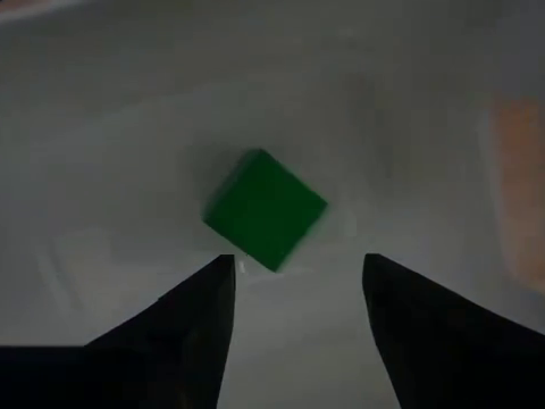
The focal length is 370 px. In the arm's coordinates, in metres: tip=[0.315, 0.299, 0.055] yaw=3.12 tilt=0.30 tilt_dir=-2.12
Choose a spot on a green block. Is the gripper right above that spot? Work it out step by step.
Green block: pixel (263, 210)
Spot straight below the gripper: (291, 260)
Error right in the image: about -0.009 m
Error up in the image: about 0.017 m
Image right, in the arm's axes = (cos(yaw), sin(yaw)) = (cos(3.12), sin(3.12)) = (-1.000, 0.022)
Image up, in the arm's axes = (-sin(yaw), cos(yaw)) = (-0.022, -1.000)
Move = error right * image right + error up * image up = -0.009 * (-1.000, 0.022) + 0.017 * (-0.022, -1.000) = (0.009, -0.017) m
Goal = tip + move = (0.315, 0.299) + (0.009, -0.017) = (0.324, 0.282) m
Distance to move = sqrt(0.009^2 + (-0.017)^2) = 0.019 m
Lined up (within 0.02 m)? 0.019 < 0.02, so yes
